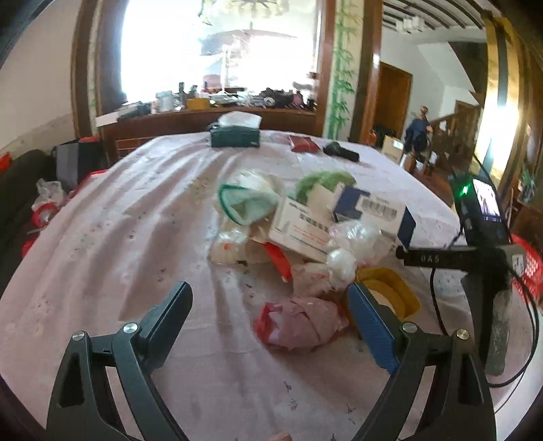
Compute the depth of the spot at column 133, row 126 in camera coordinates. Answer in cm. 84.2
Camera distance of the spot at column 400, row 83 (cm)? 345.7
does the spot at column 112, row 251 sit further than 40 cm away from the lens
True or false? false
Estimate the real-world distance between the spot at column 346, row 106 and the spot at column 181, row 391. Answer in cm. 126.7
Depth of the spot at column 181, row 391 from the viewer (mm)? 106
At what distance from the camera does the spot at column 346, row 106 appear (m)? 0.991
